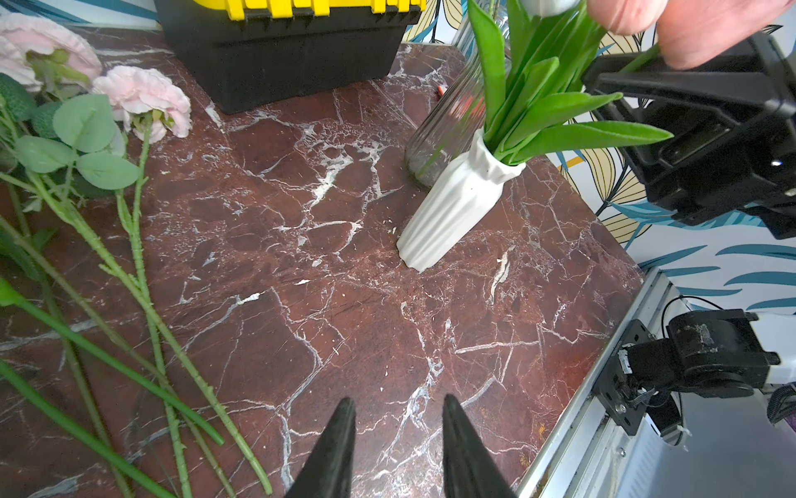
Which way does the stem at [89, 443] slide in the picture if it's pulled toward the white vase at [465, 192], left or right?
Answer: right
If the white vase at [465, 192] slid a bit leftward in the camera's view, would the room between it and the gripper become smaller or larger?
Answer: smaller
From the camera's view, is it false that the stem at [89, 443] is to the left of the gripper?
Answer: no
